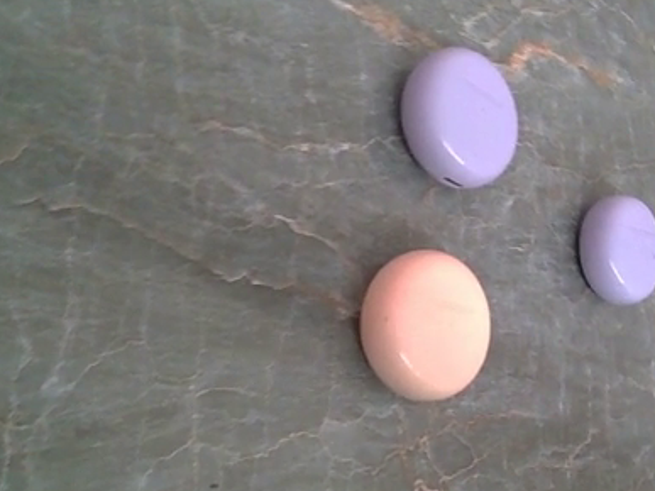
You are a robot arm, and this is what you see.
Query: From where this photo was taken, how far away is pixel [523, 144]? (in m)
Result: 0.28 m
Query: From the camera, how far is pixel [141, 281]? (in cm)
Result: 18 cm
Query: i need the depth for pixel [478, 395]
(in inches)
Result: 10 in
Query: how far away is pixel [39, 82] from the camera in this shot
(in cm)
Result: 17 cm
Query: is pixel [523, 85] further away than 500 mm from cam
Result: no
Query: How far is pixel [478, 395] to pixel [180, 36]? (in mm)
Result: 158 mm
